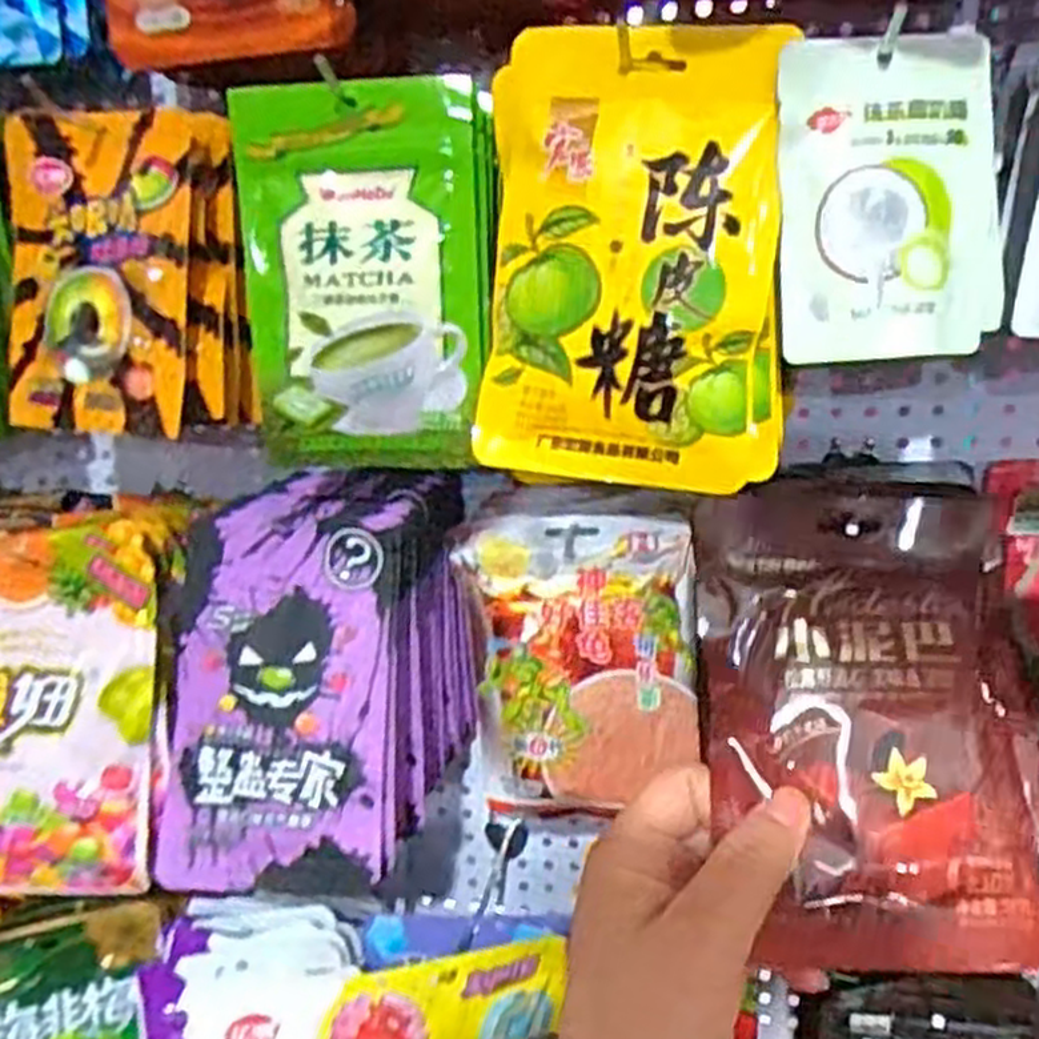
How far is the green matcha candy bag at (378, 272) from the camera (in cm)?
41.5
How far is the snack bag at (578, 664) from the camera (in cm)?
45.2
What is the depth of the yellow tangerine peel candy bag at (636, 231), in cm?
37.6
